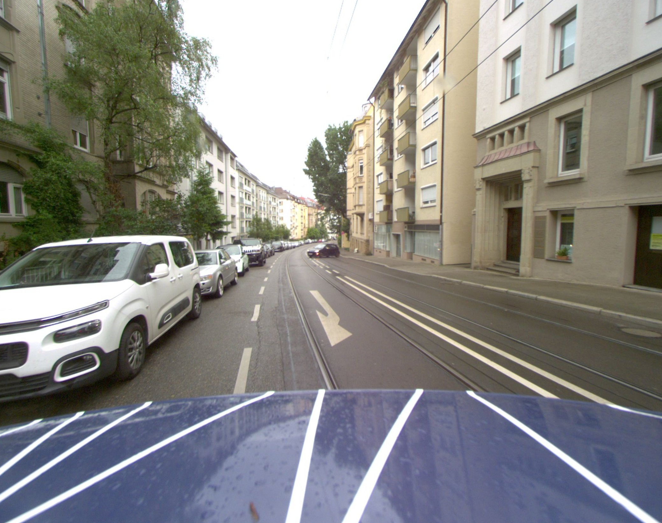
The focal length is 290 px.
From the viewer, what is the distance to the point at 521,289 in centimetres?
931

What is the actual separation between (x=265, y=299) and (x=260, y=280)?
14.9 feet

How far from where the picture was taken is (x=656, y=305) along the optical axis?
696 centimetres

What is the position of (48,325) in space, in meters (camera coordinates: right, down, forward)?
(-2.68, 0.61, 2.70)

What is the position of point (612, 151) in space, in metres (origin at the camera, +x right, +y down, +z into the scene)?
(8.03, -3.15, 8.32)

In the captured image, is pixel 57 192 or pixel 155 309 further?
pixel 57 192

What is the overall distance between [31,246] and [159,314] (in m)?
9.96

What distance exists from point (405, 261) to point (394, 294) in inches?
526

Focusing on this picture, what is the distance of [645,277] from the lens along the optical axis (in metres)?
8.12

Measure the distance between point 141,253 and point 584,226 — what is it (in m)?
11.8

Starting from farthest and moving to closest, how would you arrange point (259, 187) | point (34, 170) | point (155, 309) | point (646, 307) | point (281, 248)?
point (259, 187), point (281, 248), point (34, 170), point (646, 307), point (155, 309)

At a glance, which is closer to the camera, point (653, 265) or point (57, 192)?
point (653, 265)

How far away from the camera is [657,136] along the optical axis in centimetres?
821

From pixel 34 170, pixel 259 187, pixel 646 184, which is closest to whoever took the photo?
pixel 646 184

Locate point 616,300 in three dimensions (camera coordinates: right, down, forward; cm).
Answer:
(704, 95, 743)

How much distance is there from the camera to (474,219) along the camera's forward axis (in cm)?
1406

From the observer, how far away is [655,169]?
738 cm

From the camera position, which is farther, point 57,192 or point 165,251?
point 57,192

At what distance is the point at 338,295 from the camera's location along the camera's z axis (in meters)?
9.06

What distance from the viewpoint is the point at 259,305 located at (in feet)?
25.8

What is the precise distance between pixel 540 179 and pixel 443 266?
7.55 meters

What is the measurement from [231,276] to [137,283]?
635 cm

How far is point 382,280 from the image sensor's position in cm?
1260
